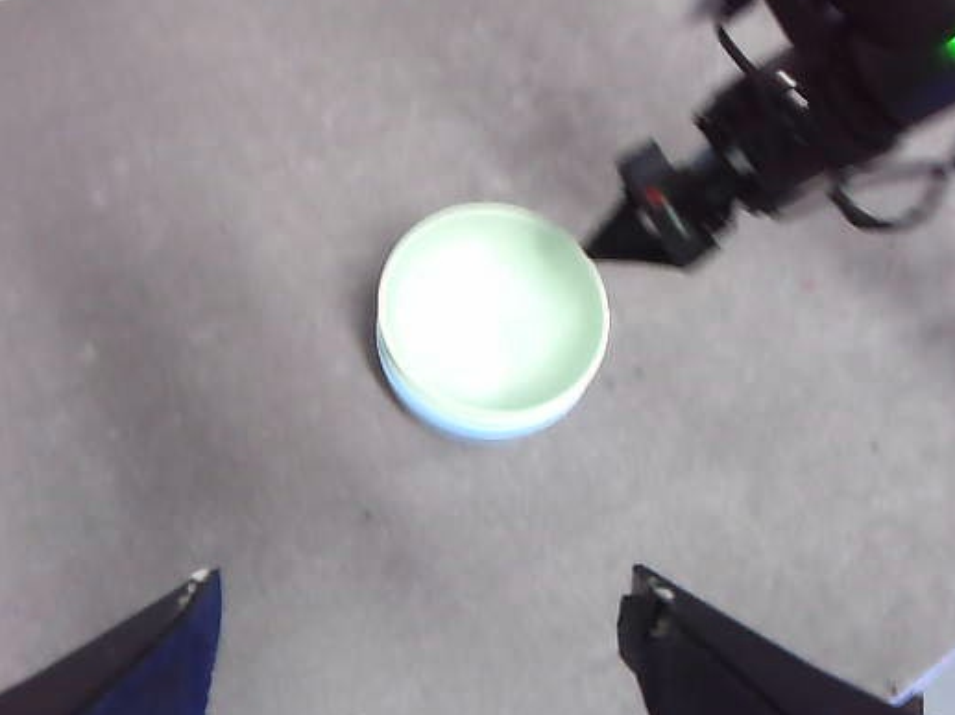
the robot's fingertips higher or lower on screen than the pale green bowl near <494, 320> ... lower
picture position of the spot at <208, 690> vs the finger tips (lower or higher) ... lower
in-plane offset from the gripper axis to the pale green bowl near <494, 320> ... 4.7 centimetres to the right and 5.7 centimetres down
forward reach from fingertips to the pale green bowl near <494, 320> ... 43.6 centimetres
